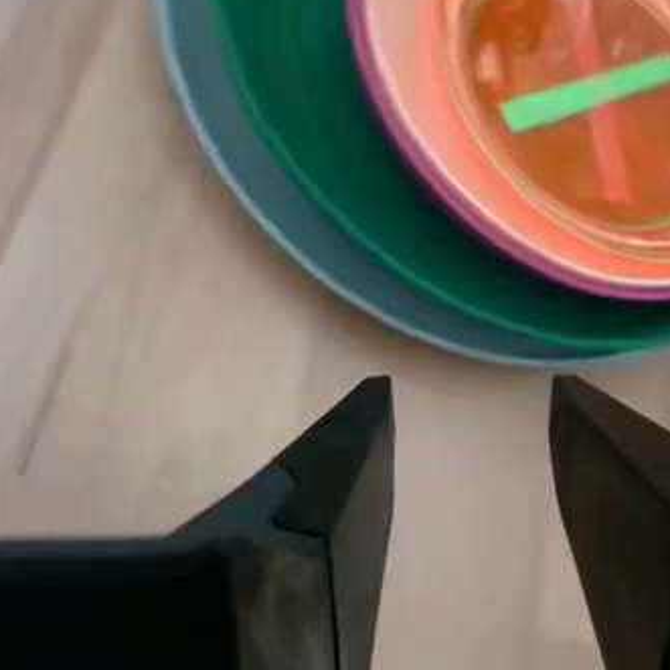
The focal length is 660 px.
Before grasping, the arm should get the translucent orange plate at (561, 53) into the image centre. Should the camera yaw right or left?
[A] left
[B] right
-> [B]
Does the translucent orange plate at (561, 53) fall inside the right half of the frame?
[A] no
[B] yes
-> [B]
